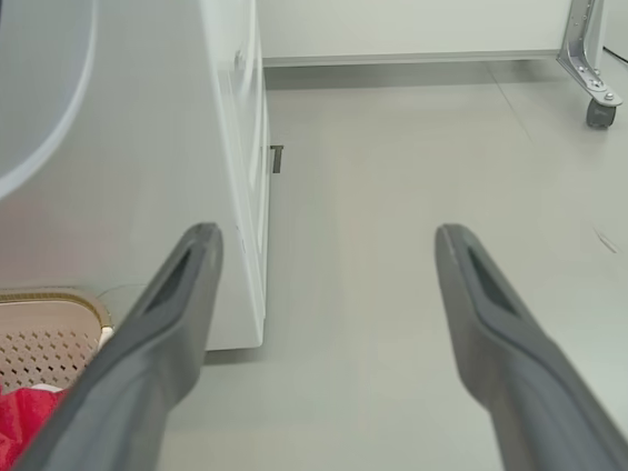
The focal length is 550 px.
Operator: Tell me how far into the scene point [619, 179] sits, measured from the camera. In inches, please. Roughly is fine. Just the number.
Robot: 30
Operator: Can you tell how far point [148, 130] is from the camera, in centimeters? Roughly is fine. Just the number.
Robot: 36
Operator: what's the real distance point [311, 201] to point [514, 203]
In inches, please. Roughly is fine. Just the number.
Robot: 11
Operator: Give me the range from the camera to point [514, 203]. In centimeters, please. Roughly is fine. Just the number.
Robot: 73
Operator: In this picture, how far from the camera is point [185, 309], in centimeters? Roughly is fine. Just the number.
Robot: 8
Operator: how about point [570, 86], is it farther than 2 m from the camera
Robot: no
